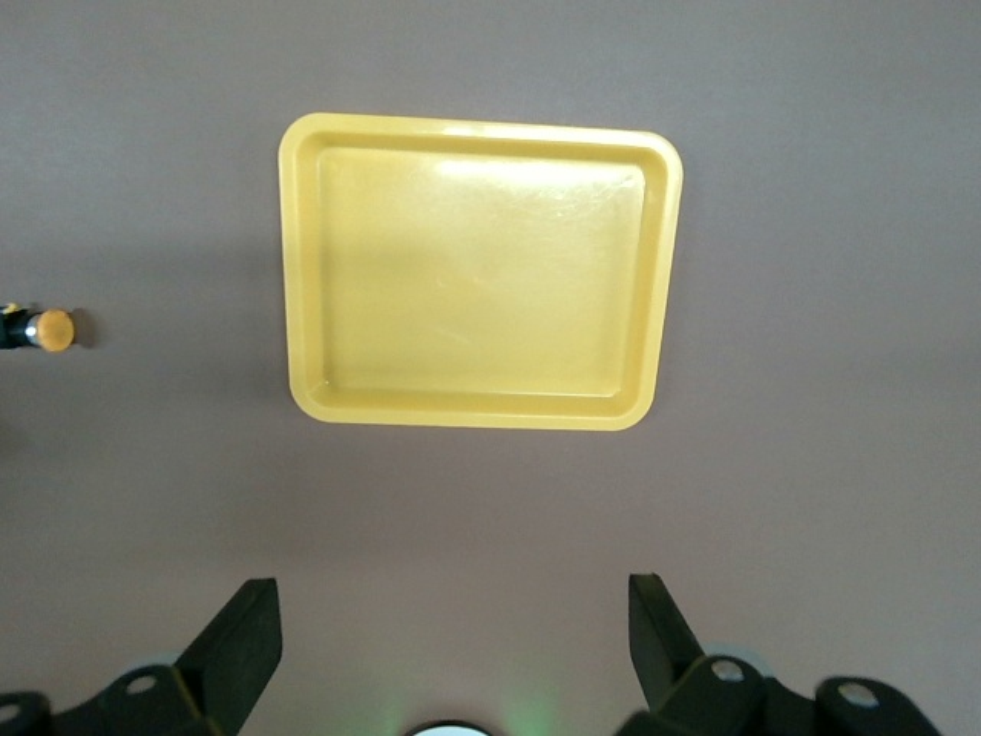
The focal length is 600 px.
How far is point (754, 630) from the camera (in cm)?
65.9
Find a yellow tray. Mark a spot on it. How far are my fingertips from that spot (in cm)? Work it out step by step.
Where the fingertips would meet: at (454, 586), depth ≈ 16.4 cm
Yellow tray: at (479, 269), depth ≈ 53.5 cm
Ahead = object depth - fingertip depth = 53.5 - 16.4 = 37.1 cm
Right of the fingertips ≈ -0.3 cm
Down from the fingertips ≈ -15.1 cm
Straight-line distance = sqrt(ahead^2 + right^2 + down^2) = sqrt(37.1^2 + (-0.3)^2 + (-15.1)^2) = 40.1 cm
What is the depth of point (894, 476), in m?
0.608
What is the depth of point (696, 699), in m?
0.097
